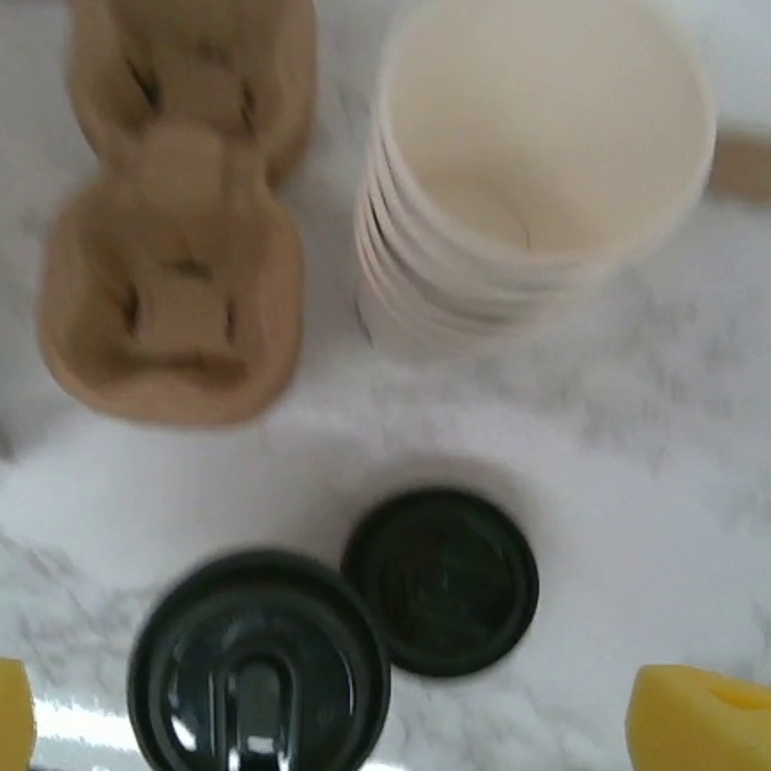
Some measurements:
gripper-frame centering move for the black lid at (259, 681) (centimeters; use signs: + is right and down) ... (-2.3, 9.6)
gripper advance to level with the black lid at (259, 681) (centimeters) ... 9.5
